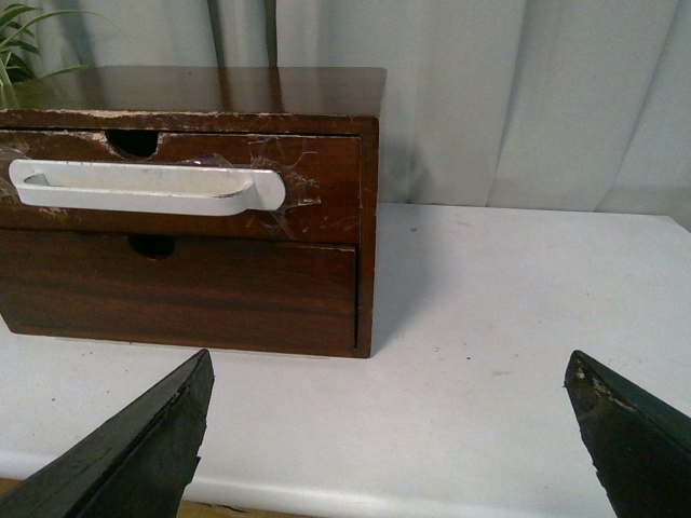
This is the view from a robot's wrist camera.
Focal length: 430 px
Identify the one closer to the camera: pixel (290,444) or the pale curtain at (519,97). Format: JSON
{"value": "pixel (290,444)"}
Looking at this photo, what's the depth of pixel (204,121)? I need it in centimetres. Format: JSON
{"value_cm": 28.5}
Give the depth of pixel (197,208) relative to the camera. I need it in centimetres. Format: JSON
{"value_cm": 27.9}
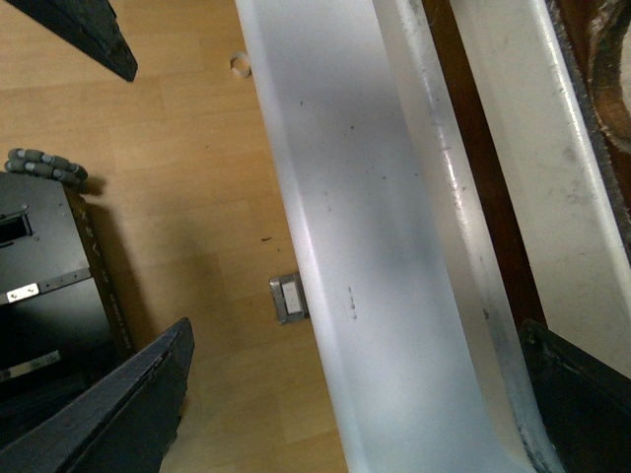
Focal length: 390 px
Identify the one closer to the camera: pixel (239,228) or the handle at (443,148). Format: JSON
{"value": "handle at (443,148)"}
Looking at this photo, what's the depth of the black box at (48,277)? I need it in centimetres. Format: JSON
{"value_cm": 73.9}
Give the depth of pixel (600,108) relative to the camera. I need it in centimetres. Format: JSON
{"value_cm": 8.9}
